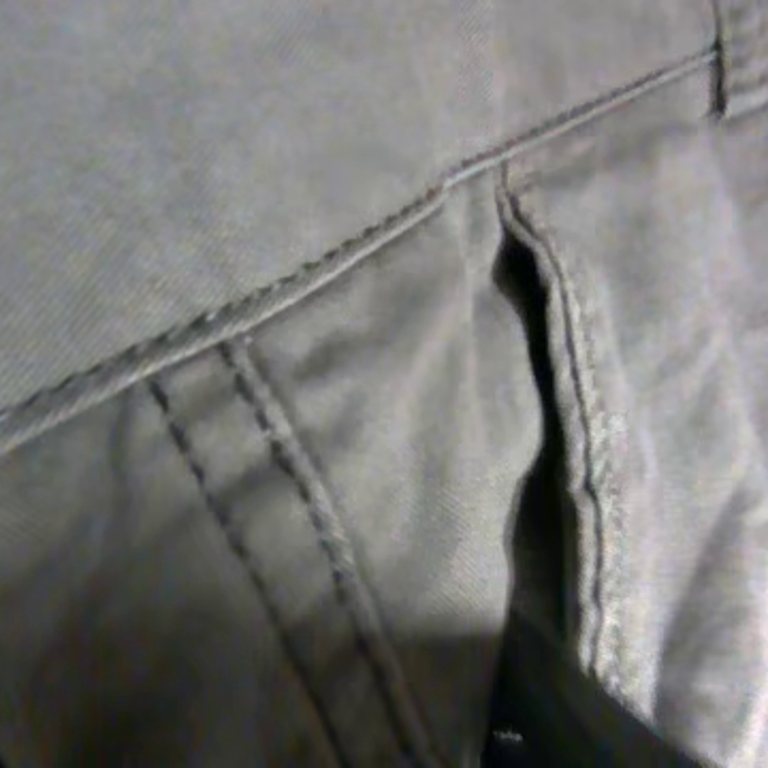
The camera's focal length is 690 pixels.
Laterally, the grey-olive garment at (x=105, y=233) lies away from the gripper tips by 2 centimeters left.
